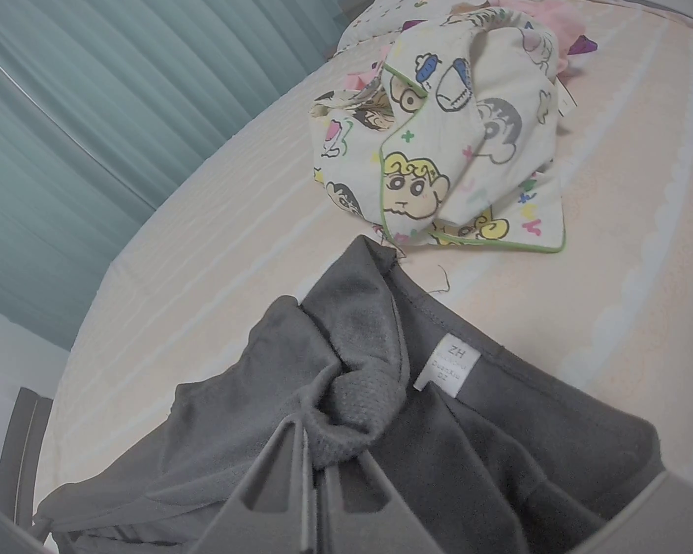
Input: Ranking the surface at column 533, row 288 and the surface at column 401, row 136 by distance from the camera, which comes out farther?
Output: the surface at column 401, row 136
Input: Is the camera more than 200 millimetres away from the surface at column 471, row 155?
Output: no
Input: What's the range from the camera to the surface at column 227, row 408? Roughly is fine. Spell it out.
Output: one hundred fifty-three millimetres
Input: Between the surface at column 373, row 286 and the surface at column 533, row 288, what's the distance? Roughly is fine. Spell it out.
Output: eighty-seven millimetres
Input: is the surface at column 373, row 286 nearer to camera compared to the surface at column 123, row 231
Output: yes
